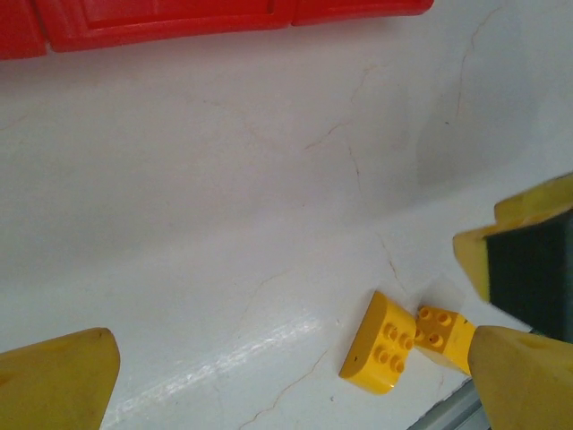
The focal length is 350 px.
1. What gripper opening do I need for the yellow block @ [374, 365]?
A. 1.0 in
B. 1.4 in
B
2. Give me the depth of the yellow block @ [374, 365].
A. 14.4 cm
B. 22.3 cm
B
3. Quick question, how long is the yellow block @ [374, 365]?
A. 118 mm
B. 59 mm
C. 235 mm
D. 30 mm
B
